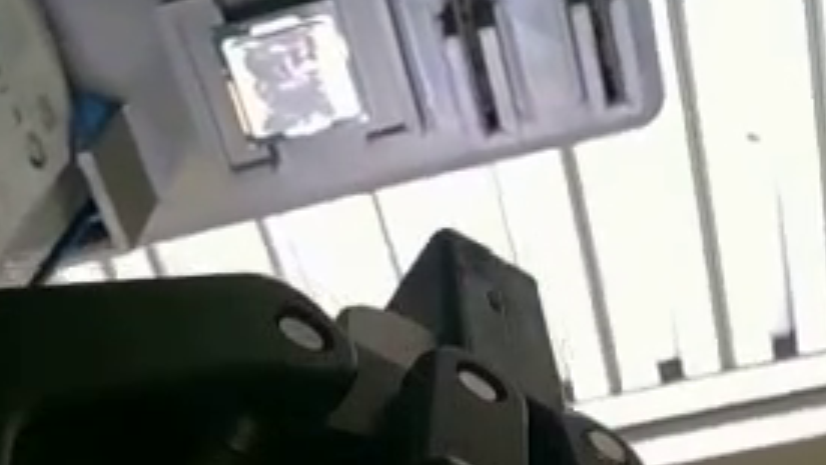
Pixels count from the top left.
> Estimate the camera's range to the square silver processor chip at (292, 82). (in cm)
I'd estimate 34.4 cm.
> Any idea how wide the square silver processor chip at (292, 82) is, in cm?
About 3.6 cm.
